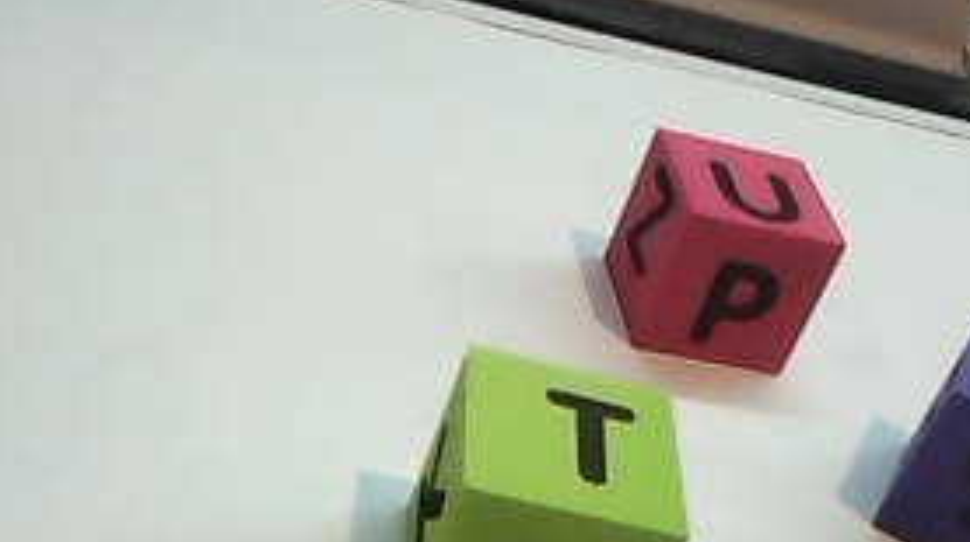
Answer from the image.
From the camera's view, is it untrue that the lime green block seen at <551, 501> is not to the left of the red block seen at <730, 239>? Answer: yes
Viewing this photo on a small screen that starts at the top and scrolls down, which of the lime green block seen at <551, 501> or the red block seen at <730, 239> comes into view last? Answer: the lime green block
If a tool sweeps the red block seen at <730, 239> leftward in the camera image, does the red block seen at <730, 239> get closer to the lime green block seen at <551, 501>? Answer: yes
